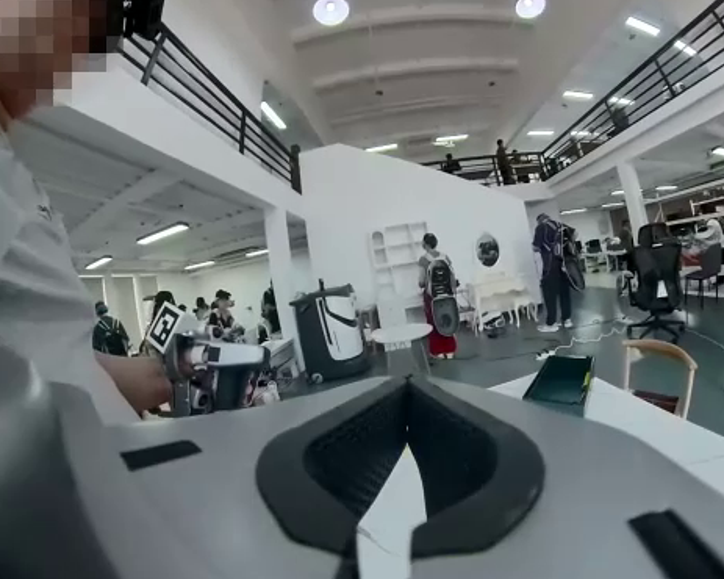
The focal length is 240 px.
[INFO] depth to the surface at [551, 263]: 2.36 meters.
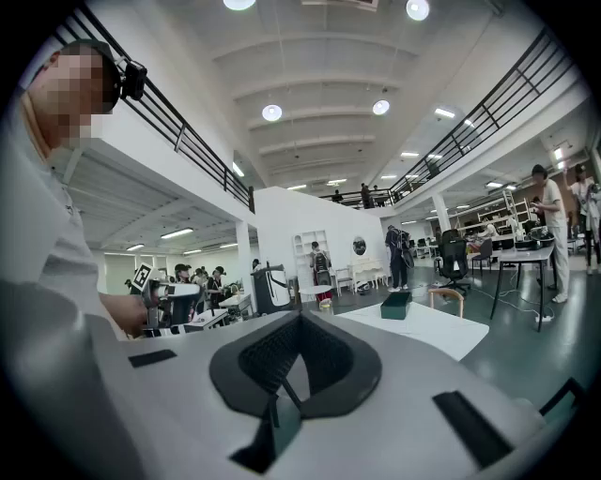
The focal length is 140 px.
[INFO] depth to the surface at [413, 204]: 4.21 meters.
